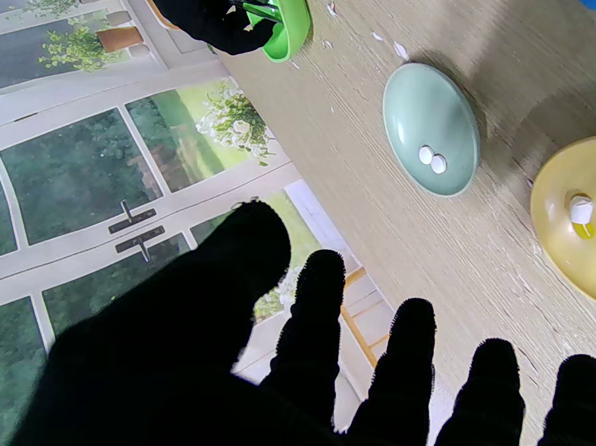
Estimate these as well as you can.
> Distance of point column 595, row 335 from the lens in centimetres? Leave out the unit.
18.9
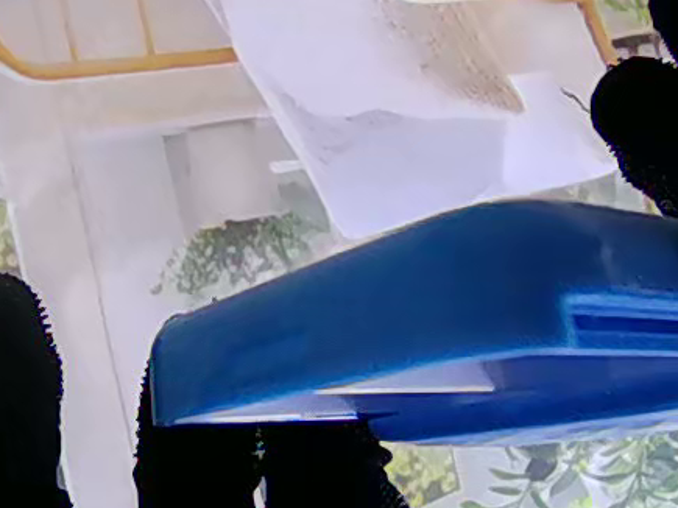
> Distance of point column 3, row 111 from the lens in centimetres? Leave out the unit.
52.7
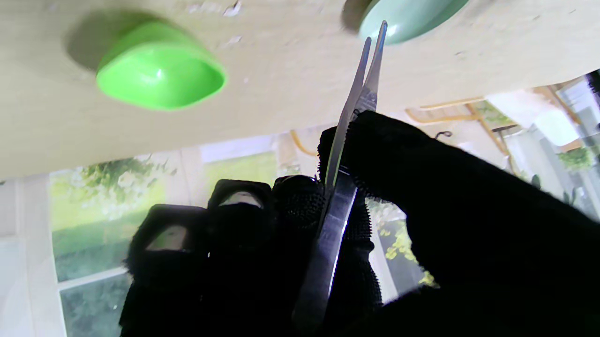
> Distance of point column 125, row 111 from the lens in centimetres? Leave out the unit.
32.5
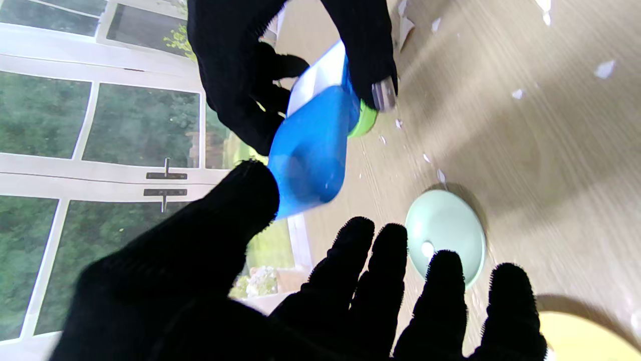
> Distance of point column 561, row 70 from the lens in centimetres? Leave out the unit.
19.3
